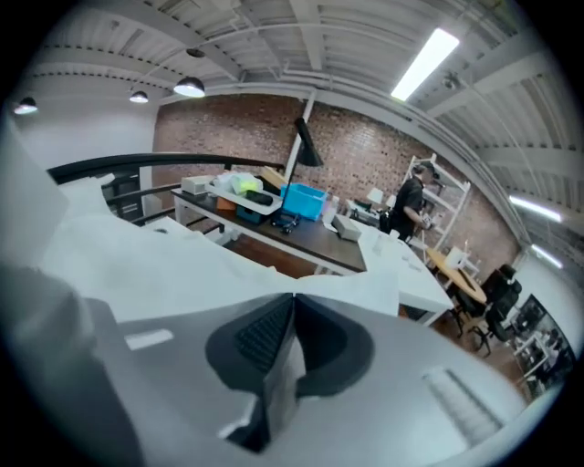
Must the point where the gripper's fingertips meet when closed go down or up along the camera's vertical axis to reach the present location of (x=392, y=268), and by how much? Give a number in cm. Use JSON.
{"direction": "down", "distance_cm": 16.1}

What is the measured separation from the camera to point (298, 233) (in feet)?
2.211

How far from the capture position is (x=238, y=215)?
2.138 feet

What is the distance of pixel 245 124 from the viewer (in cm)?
252.1

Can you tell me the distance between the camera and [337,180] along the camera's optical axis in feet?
8.064

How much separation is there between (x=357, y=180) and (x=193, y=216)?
8.565 ft

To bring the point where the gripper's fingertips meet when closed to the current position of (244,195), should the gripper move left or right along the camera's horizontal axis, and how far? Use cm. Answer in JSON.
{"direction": "left", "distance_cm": 23.8}

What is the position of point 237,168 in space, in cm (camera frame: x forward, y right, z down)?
(291.4, -128.6, -136.5)

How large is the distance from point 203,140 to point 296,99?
8.399ft

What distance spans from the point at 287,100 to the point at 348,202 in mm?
2329

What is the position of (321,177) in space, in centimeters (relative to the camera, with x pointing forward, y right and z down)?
(251.9, 54.4, -95.5)

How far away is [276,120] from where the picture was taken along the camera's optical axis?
92.79 inches

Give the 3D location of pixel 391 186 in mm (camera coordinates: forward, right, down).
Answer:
(2211, 1859, -767)

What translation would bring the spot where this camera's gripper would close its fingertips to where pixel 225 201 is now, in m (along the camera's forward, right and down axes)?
(0.540, -0.333, -0.185)

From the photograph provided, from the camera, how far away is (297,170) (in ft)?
8.521

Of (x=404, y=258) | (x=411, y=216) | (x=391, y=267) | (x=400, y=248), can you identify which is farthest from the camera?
(x=411, y=216)

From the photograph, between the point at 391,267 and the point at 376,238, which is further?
the point at 376,238

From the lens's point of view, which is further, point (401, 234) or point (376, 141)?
point (376, 141)

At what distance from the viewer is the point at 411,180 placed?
1.171 metres

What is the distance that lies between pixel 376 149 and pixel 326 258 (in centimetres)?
256.6

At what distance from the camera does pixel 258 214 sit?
0.614 metres

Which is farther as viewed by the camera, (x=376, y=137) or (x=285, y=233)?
(x=376, y=137)

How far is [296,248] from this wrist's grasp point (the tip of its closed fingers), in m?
0.489

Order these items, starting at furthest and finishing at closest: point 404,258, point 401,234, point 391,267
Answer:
point 401,234 > point 404,258 > point 391,267

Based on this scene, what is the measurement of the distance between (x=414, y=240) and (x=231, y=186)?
283.3cm

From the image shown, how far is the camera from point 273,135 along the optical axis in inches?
97.48

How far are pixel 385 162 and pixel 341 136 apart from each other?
3.088 ft
